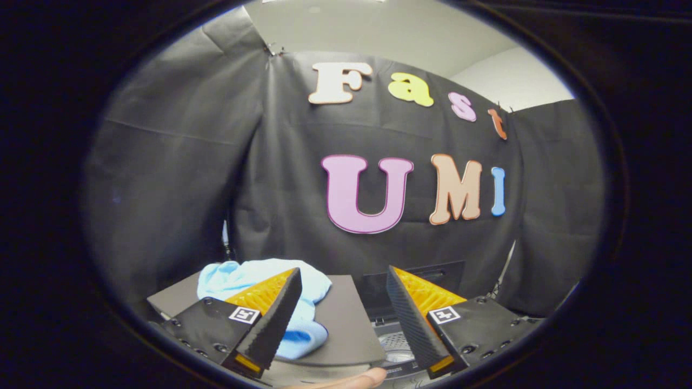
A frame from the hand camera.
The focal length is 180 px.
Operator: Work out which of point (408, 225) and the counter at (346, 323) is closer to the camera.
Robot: the counter at (346, 323)
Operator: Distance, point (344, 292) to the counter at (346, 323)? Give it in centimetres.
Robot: 10.7 cm
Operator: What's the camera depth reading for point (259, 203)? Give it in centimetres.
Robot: 52.6 cm
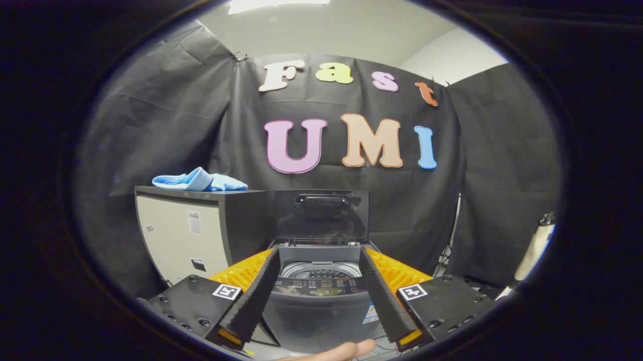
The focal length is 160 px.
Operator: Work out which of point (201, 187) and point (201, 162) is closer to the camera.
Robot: point (201, 187)
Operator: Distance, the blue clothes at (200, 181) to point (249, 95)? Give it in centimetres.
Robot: 72.5 cm
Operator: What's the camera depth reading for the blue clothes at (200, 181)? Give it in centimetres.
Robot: 28.1 cm
